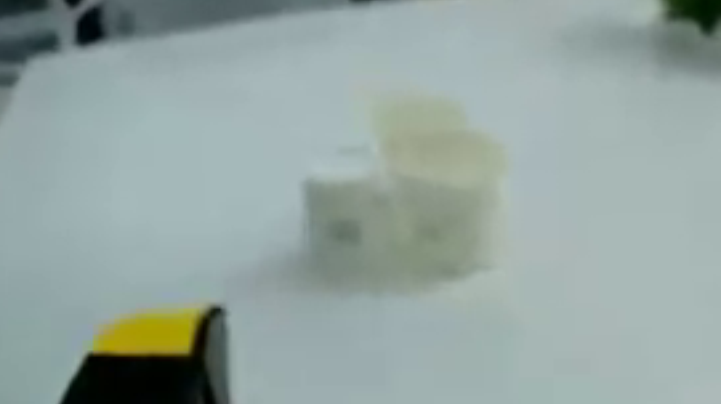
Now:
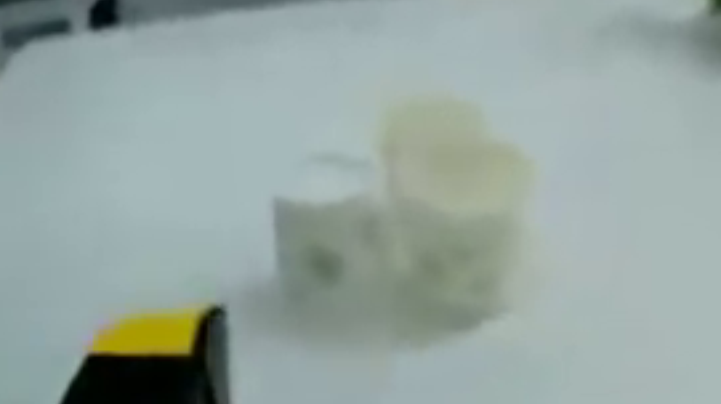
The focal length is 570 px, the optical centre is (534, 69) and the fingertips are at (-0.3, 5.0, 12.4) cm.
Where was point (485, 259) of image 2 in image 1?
[470, 226]
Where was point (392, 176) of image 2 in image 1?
[393, 163]
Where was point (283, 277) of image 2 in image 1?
[309, 246]
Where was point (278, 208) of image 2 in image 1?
[308, 187]
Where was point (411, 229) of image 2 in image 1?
[412, 206]
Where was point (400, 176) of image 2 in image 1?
[399, 162]
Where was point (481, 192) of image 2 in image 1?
[467, 171]
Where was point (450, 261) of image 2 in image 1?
[445, 232]
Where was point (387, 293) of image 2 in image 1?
[393, 260]
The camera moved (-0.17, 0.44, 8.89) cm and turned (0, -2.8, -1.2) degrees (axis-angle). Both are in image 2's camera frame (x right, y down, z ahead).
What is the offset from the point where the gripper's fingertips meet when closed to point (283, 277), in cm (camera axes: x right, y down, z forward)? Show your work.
Match in image 1: (309, 246)
Lens distortion: too large to triangulate
Depth ≈ 27.1 cm
Right of the camera ≈ -13.5 cm
Down from the camera ≈ 11.3 cm
From the fingertips = (right, down, depth) − fingertips = (-13.5, 11.3, 27.1) − (-0.3, 5.0, 12.4) = (-13.2, 6.3, 14.7) cm
Between the fingers? no
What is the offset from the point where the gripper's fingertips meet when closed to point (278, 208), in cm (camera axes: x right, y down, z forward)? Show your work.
Match in image 1: (308, 187)
Lens distortion: too large to triangulate
Depth ≈ 25.9 cm
Right of the camera ≈ -12.9 cm
Down from the camera ≈ 7.0 cm
From the fingertips = (right, down, depth) − fingertips = (-12.9, 7.0, 25.9) − (-0.3, 5.0, 12.4) = (-12.6, 2.0, 13.5) cm
Between the fingers? no
